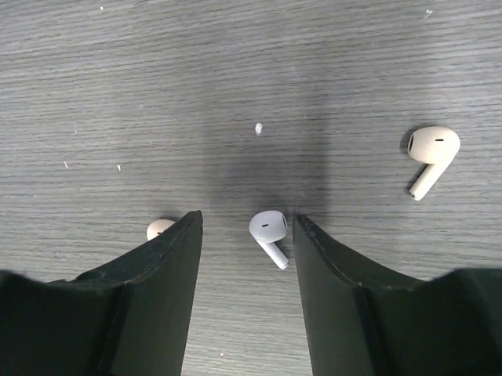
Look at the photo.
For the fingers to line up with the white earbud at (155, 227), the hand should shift 0.047 m left.
